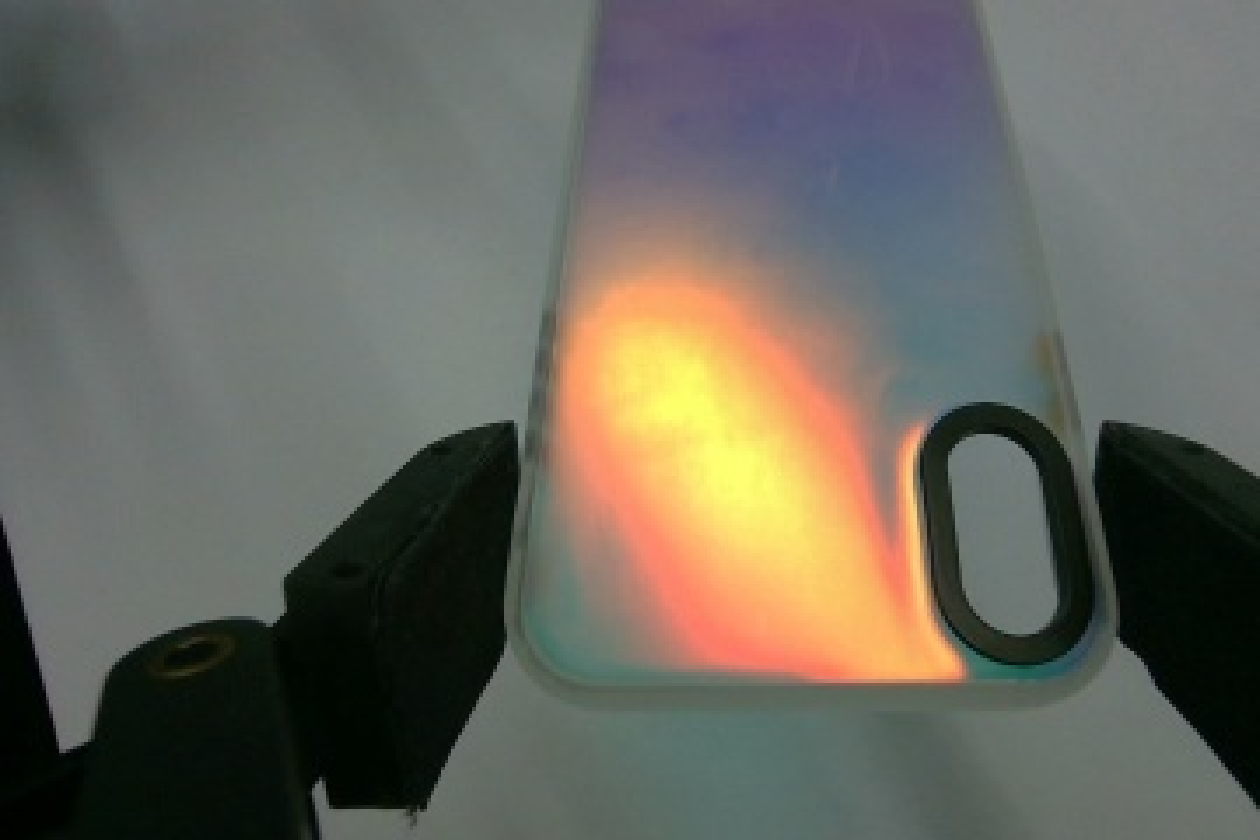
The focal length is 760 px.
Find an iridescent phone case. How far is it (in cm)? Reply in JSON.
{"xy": [799, 320], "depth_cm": 9.3}
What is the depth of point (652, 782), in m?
0.159
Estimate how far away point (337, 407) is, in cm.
19.1
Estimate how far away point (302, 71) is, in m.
0.235
